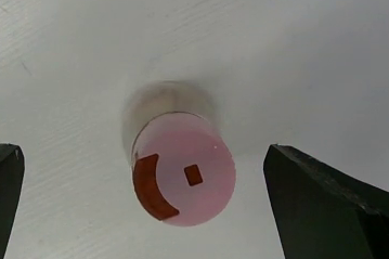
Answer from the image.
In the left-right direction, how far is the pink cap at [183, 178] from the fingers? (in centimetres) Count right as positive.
1.9
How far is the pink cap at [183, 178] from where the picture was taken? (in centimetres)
19.3
